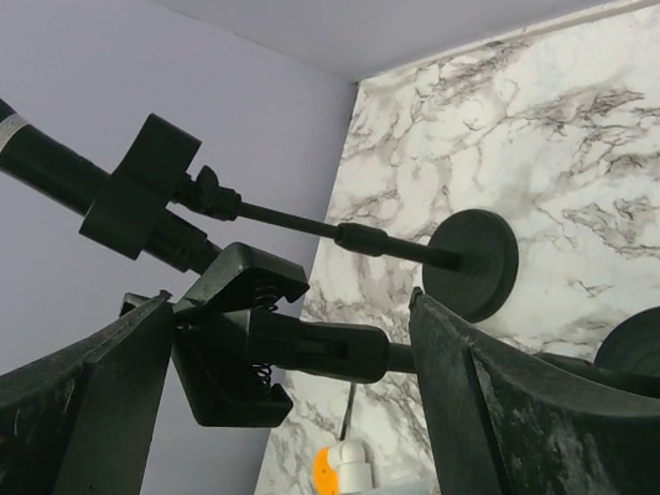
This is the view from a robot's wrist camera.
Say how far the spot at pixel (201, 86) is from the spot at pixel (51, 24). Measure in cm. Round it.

Straight line: 20 centimeters.

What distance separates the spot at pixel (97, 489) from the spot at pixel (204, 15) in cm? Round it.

roughly 68 centimeters

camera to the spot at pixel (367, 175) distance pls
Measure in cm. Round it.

I'd say 67 centimeters.

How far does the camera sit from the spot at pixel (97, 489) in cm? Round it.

Somewhere near 9 centimeters.

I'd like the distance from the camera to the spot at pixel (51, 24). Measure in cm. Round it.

59 centimeters, roughly.

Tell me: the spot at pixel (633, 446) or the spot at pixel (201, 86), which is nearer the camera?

It's the spot at pixel (633, 446).

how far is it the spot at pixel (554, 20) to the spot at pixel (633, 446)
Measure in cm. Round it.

Around 50 centimeters, point to point.

